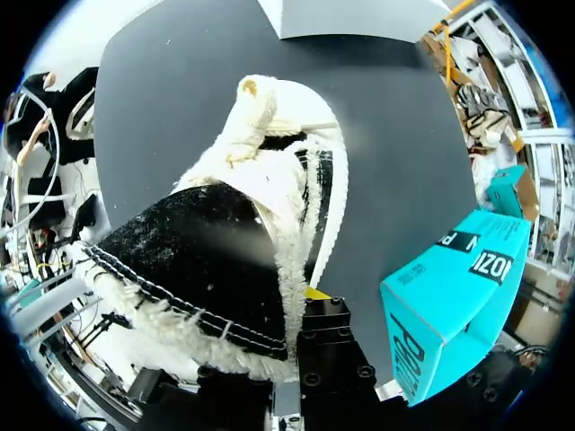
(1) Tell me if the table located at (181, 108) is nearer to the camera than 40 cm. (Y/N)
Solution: Y
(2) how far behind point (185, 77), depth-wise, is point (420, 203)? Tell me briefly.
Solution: About 5.1 cm.
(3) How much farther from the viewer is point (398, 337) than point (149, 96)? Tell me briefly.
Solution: Close to 3.4 cm.
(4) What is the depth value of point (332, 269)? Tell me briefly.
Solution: About 24.9 cm from the camera.
